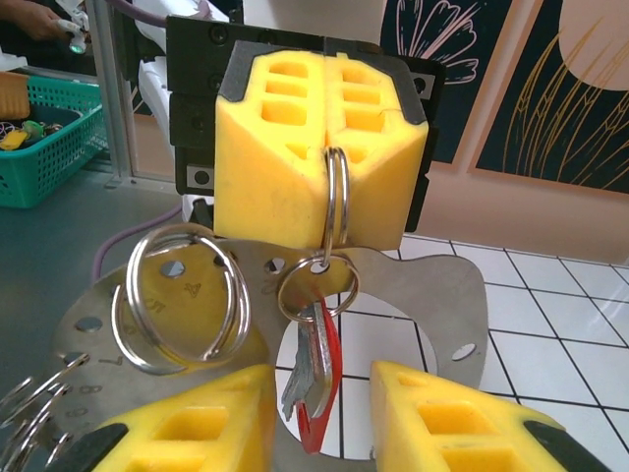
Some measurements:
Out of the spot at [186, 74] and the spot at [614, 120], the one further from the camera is the spot at [614, 120].
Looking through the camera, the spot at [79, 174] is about 685 millimeters away.
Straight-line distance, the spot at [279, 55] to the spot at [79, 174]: 710 millimeters.
